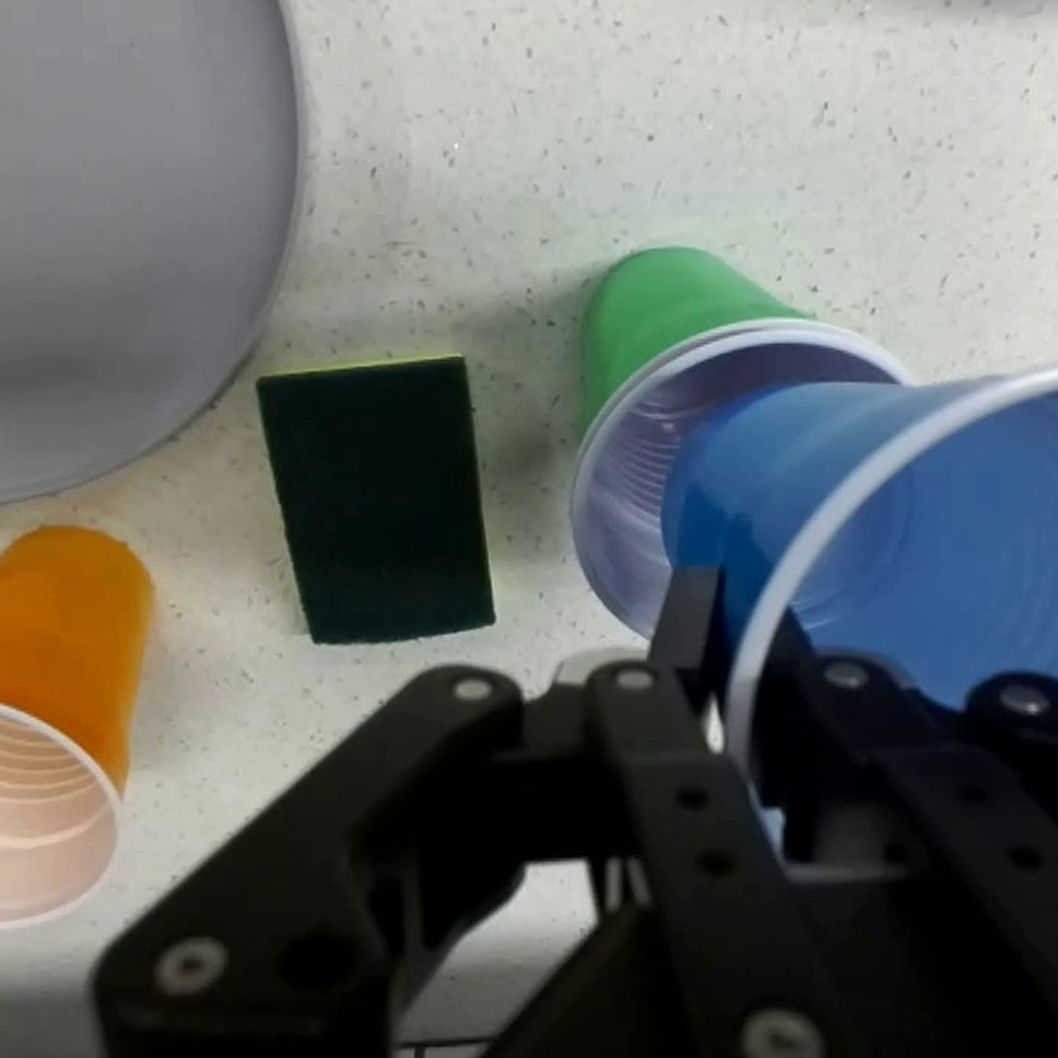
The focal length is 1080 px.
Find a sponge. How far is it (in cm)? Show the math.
Pixel: (365, 423)
Endpoints: (284, 514), (478, 490)
Apparent size = √((478 - 284)² + (514 - 490)²) = 195 px
Actual size ≈ 6.9 cm
Depth = focal length · actual size / apparent size = 1080 · 6.9 / 195 = 38.2 cm
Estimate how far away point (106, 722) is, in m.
0.317
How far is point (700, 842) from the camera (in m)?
0.092
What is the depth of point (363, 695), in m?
0.444
